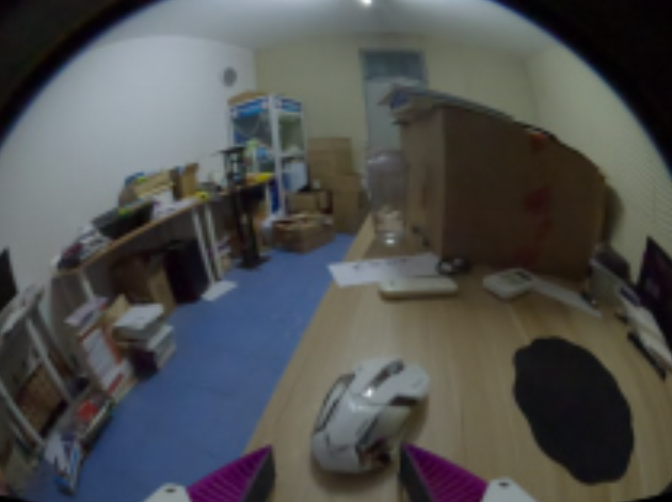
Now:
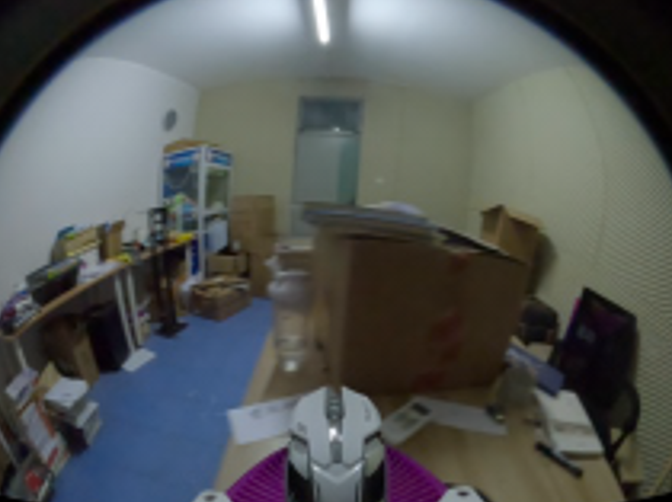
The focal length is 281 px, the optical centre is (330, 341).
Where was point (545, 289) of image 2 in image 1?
[617, 239]
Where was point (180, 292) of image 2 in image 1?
[261, 228]
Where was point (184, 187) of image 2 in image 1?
[255, 133]
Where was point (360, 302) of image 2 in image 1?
[458, 159]
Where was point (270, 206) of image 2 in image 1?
[347, 147]
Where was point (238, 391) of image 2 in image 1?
hidden
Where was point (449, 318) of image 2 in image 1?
[540, 191]
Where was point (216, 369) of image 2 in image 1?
[299, 295]
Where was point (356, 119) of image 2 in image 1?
[420, 69]
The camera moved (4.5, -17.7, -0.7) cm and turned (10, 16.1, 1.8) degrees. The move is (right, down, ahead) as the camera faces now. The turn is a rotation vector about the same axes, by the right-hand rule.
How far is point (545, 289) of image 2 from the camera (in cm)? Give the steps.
Same point in image 1: (617, 239)
Lens distortion: too large to triangulate
Estimated depth ~ 177.5 cm
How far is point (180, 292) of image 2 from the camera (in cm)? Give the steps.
Same point in image 1: (261, 228)
Lens distortion: too large to triangulate
Estimated depth ~ 262.7 cm
